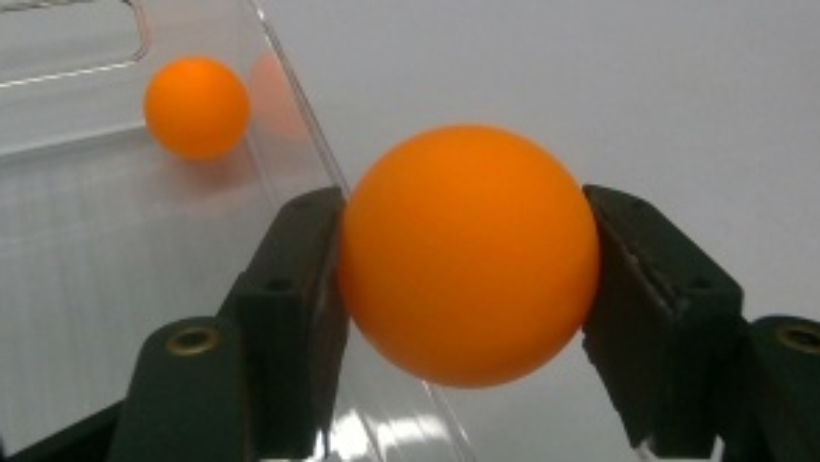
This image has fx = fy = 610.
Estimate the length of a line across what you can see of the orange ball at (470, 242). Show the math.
Real size ≈ 3.4 cm
Endpoints: (470, 127), (470, 385)
Size in the image = 385 − 127 = 258 px
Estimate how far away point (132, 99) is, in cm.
25.7
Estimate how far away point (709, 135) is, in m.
0.318
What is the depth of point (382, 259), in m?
0.075
